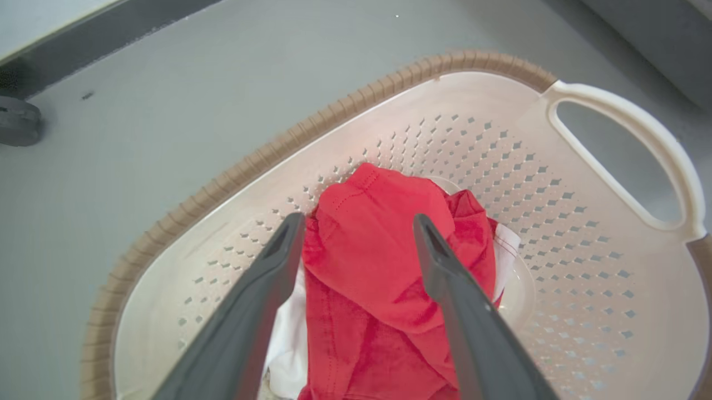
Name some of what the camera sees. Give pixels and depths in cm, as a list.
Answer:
- basket (556, 233): 20.9 cm
- clothing (367, 245): 17.7 cm

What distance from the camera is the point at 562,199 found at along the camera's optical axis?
19.1cm

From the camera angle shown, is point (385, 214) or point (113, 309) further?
point (385, 214)

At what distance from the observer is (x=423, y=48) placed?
0.335 m

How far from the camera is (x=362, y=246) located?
0.178 meters

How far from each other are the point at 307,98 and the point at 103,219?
0.839 ft

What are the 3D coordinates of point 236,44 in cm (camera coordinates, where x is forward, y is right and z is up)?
(32.7, -15.1, 21.3)

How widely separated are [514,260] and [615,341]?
10.1cm

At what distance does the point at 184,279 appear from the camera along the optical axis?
0.150 m

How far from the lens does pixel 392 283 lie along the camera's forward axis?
16.5 cm

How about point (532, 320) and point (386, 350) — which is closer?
point (386, 350)

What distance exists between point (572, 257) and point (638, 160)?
0.230 metres

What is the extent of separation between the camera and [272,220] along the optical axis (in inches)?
7.29

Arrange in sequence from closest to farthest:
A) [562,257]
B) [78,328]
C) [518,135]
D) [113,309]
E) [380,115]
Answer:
[113,309], [380,115], [518,135], [562,257], [78,328]

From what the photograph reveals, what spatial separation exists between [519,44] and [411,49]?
0.147 meters

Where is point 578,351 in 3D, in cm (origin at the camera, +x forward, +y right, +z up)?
(18.1, 15.8, -9.8)

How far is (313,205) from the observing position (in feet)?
0.682

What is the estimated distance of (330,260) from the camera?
0.189 meters
